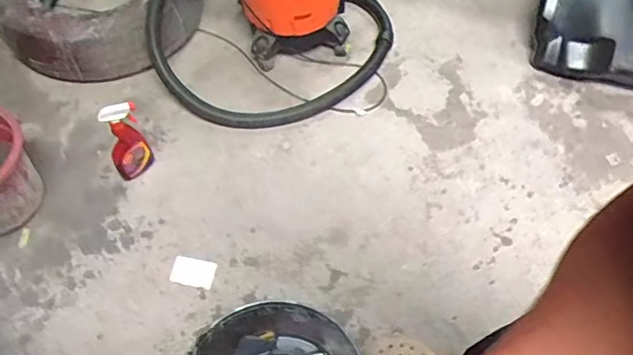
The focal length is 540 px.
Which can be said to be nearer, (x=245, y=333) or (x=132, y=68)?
(x=245, y=333)

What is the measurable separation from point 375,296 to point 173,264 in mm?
461

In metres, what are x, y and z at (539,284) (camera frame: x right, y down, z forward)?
(0.513, 0.246, 1.238)

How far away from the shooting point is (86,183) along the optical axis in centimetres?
130.3

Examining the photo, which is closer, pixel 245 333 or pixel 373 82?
pixel 245 333

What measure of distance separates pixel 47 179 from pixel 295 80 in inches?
27.30

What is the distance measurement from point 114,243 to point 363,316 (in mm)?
590

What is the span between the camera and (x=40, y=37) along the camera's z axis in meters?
1.312

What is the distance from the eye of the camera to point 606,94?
1582 mm

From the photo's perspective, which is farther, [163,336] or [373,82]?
[373,82]

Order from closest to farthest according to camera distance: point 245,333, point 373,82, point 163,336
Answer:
point 245,333 → point 163,336 → point 373,82

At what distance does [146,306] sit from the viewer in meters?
1.174

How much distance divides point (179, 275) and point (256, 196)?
26.4cm

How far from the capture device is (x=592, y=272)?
31.7 cm

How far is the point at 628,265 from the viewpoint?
30.7 cm

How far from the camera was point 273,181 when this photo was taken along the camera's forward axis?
135.7cm

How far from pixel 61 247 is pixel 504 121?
3.882ft

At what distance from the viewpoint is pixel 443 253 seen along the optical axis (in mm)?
1271

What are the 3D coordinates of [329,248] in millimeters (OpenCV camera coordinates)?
(32, 168, 1264)

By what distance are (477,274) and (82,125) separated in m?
1.058

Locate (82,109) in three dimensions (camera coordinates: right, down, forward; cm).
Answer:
(-62.0, -18.1, 142.9)

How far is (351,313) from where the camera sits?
3.900 ft

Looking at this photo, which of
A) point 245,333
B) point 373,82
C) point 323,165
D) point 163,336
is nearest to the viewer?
point 245,333
